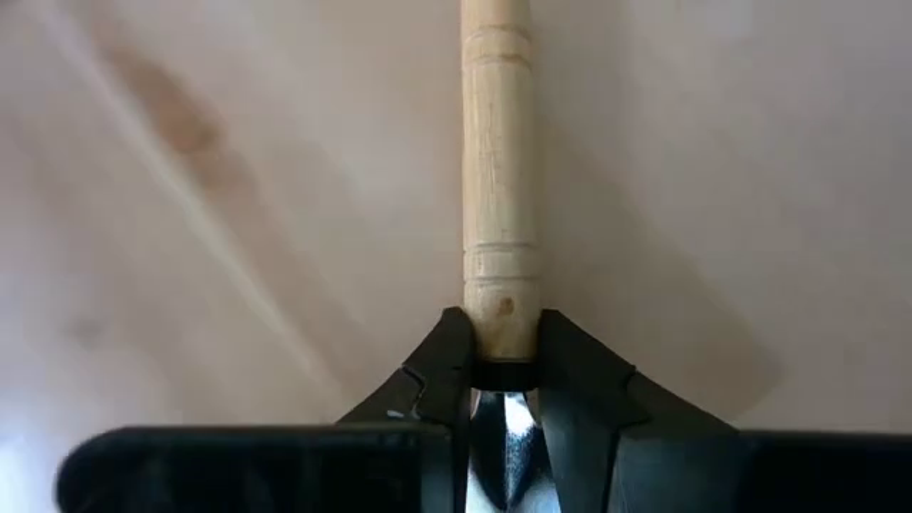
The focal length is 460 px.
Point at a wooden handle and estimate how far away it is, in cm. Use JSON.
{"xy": [499, 158], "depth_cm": 9.9}
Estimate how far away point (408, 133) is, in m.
0.13
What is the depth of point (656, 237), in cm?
11.9
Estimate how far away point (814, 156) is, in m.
0.12
